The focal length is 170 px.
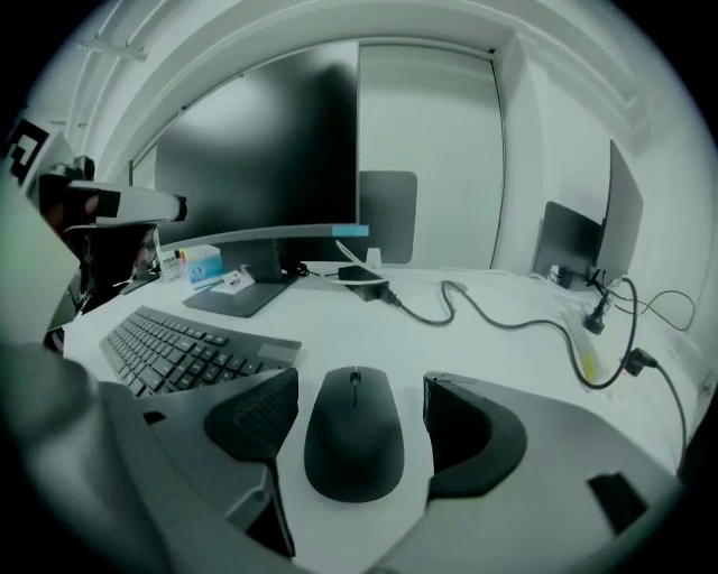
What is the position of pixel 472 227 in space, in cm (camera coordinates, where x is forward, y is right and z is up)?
(60.6, 46.8, 25.6)

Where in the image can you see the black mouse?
(355,443)

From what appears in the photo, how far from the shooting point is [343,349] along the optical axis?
190mm

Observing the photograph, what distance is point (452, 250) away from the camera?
662 mm

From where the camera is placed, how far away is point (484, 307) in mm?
264

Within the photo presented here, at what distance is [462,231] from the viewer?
62.2cm

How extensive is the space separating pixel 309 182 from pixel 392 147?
55.8 centimetres

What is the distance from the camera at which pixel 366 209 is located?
15.98 inches

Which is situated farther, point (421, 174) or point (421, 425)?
point (421, 174)

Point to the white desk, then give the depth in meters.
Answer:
(471, 336), 0.199 meters

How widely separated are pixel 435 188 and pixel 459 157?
0.544 feet

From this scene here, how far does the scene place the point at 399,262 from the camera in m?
0.453

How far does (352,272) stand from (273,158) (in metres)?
0.249

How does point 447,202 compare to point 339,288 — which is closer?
point 339,288

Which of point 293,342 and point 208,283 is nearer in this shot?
point 293,342

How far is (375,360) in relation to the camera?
6.85 inches

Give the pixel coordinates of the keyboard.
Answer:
(180, 342)

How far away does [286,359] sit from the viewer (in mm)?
142

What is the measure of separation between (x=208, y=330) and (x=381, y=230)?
1.346 ft

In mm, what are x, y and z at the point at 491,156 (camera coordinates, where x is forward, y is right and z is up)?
(474, 530, 533)
